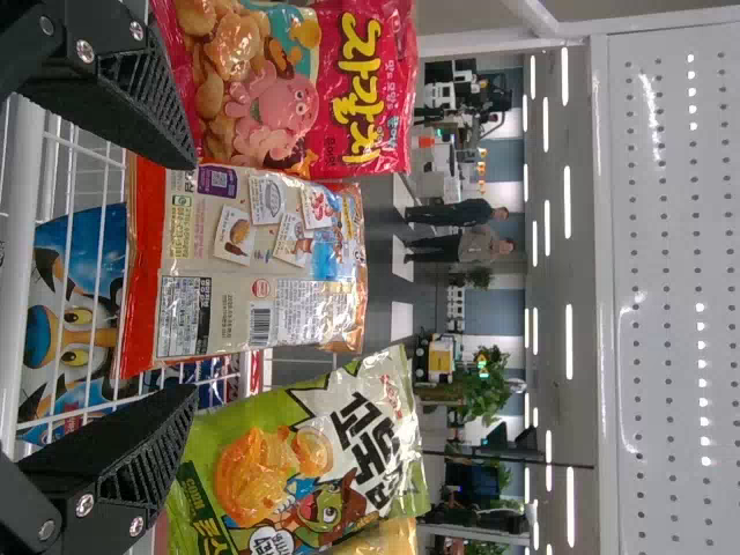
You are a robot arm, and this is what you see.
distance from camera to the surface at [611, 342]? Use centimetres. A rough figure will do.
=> roughly 41 cm
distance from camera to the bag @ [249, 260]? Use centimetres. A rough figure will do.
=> roughly 35 cm
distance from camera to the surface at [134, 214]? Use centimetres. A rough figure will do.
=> roughly 31 cm
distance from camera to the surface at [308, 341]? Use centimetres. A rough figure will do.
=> roughly 39 cm
